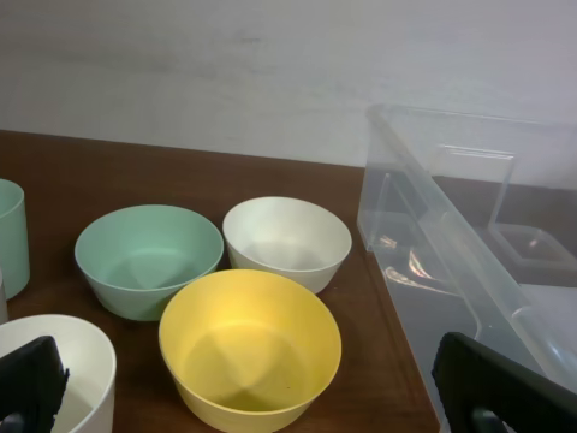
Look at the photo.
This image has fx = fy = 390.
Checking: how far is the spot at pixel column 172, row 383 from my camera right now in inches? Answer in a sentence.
From the viewpoint of this photo, the spot at pixel column 172, row 383 is 10.4 in away.
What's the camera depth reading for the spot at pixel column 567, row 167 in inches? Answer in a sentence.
Along the camera's viewing axis, the spot at pixel column 567, row 167 is 18.8 in out.
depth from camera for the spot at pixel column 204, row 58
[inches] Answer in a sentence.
The z-distance from the camera to the spot at pixel column 204, row 58 is 21.3 in.
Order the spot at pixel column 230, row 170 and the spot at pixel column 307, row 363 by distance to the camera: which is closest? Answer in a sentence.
In the comparison between the spot at pixel column 230, row 170 and the spot at pixel column 307, row 363, the closer to the camera is the spot at pixel column 307, row 363.
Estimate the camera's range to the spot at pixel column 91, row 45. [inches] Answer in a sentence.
The picture puts the spot at pixel column 91, row 45 at a depth of 20.6 in.
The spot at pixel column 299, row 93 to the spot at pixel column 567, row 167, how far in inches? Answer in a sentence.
The actual distance between the spot at pixel column 299, row 93 and the spot at pixel column 567, row 167 is close to 13.5 in.
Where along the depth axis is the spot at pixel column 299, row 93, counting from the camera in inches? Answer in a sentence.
From the viewpoint of this photo, the spot at pixel column 299, row 93 is 22.6 in away.
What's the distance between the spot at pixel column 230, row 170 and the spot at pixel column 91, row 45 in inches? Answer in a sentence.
The distance of the spot at pixel column 230, row 170 from the spot at pixel column 91, row 45 is about 10.3 in.
